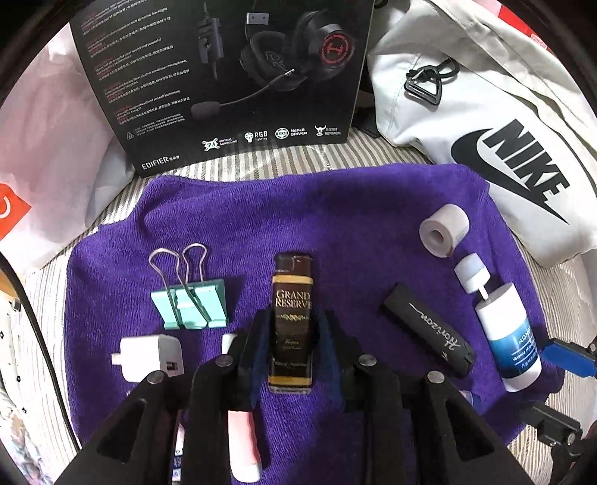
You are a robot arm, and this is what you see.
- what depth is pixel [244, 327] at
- About 12.5 centimeters.
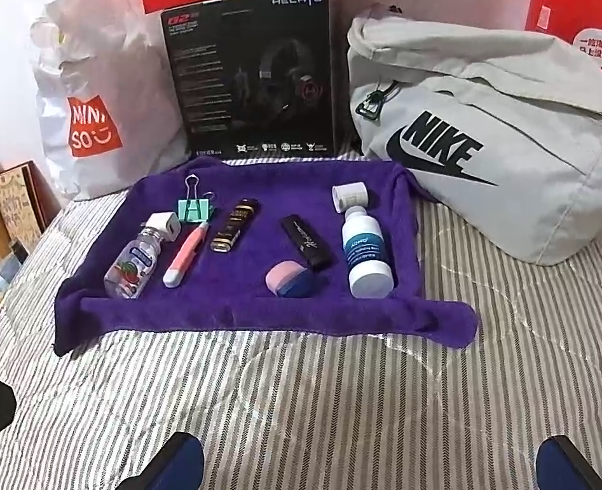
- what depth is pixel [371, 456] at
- About 23.1 centimeters.
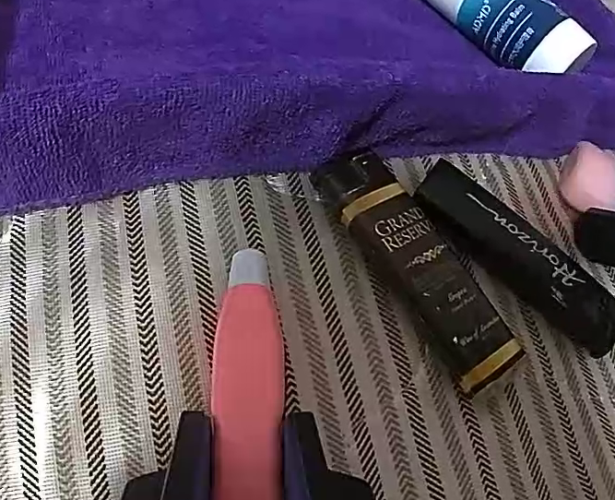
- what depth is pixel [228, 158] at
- About 15.1 centimeters.
